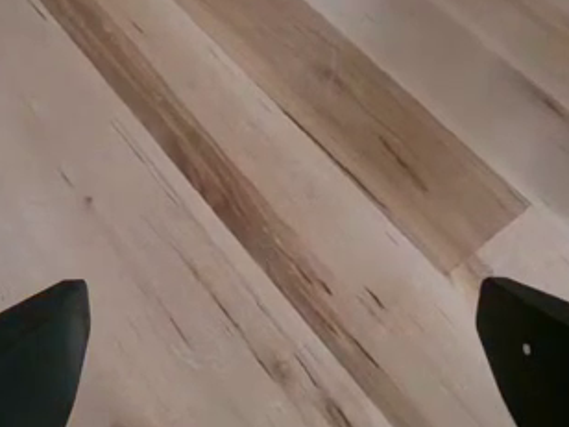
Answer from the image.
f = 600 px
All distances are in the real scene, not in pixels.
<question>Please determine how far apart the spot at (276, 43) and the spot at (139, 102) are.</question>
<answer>Around 0.059 m.</answer>
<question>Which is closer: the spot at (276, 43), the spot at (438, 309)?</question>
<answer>The spot at (438, 309).</answer>
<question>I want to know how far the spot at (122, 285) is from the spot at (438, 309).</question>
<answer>Around 0.095 m.</answer>
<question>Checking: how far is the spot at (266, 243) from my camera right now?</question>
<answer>Around 0.189 m.</answer>
